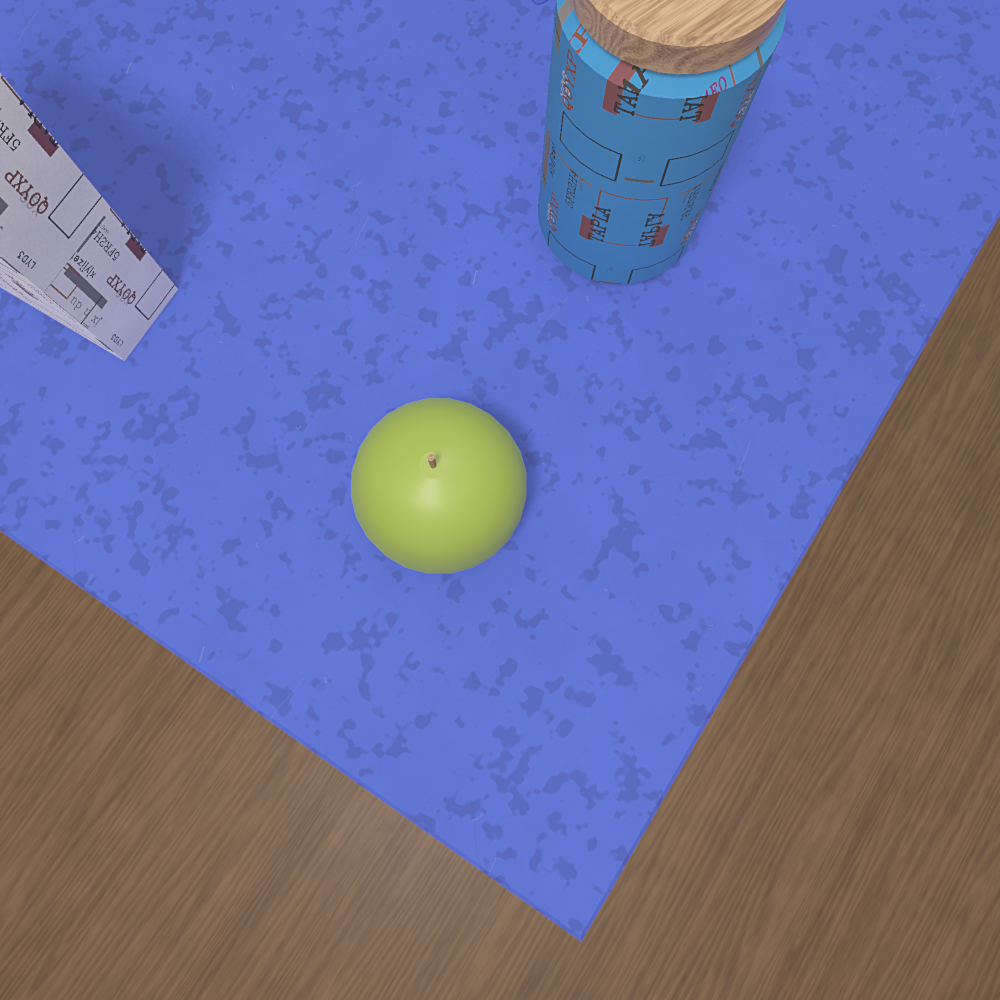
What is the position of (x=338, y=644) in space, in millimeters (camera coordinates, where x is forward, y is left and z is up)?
(341, 69, -62)

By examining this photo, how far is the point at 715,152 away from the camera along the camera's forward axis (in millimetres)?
290

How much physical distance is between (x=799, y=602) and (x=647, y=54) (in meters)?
1.120

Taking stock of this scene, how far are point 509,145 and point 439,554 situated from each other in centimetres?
21.9

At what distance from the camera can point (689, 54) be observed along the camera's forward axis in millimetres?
239

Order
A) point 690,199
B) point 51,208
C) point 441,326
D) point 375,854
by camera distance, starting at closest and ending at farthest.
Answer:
1. point 51,208
2. point 690,199
3. point 441,326
4. point 375,854

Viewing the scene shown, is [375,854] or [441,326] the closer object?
[441,326]

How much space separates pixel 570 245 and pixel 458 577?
0.156m

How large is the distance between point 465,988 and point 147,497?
1.032 m

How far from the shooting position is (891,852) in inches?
45.58

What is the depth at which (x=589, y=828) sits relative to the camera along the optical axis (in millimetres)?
325

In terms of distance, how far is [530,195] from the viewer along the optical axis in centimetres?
38.8

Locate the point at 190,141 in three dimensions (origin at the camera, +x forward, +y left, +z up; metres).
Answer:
(0.394, 0.153, 0.178)

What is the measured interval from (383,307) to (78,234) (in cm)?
12.8

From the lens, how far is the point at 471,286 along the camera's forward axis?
0.378 meters

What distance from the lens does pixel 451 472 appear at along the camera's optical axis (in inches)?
11.45

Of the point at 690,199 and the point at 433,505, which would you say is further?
the point at 690,199

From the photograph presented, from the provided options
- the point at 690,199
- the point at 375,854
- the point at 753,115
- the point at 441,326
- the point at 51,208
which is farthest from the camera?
the point at 375,854

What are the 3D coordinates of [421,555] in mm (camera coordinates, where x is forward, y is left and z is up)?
(300, 30, -21)

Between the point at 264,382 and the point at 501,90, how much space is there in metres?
0.190

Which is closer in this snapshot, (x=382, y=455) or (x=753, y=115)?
(x=382, y=455)

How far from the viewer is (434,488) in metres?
0.290

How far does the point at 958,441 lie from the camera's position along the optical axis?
129.4cm
